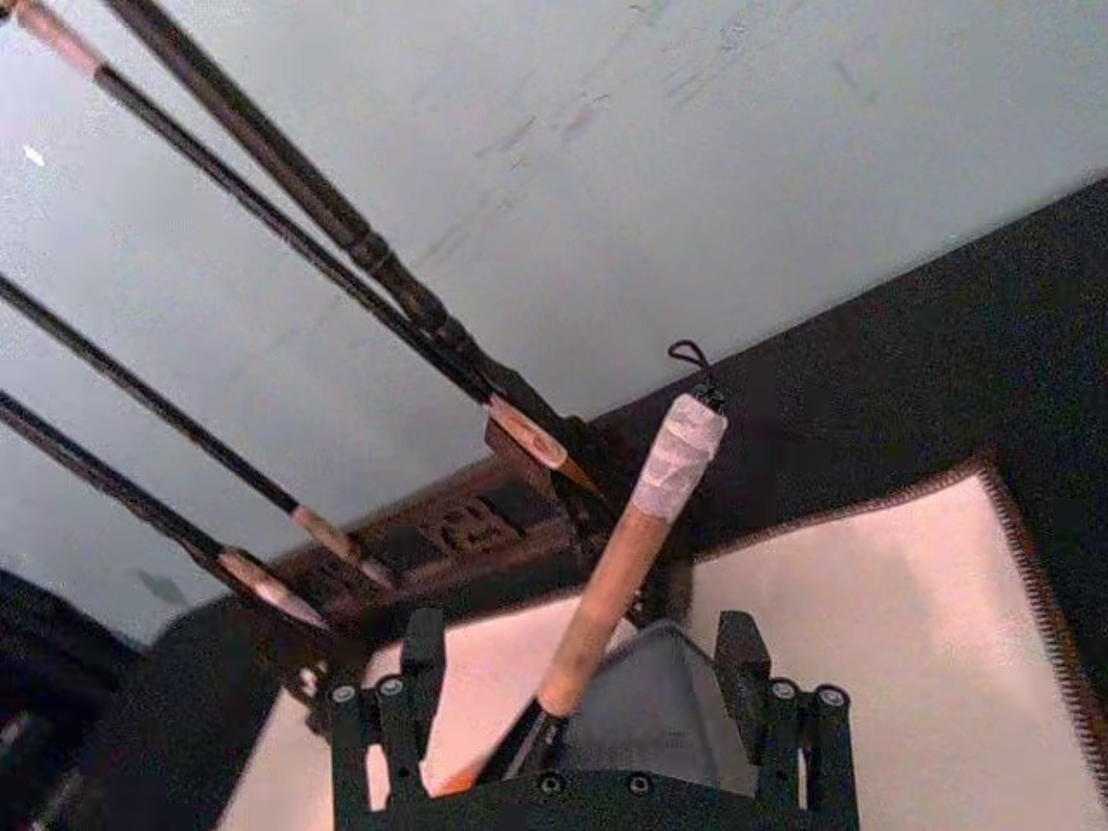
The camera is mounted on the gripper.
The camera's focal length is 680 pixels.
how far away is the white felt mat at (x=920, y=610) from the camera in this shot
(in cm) approximately 23.4 centimetres
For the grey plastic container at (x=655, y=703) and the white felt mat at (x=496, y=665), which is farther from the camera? the white felt mat
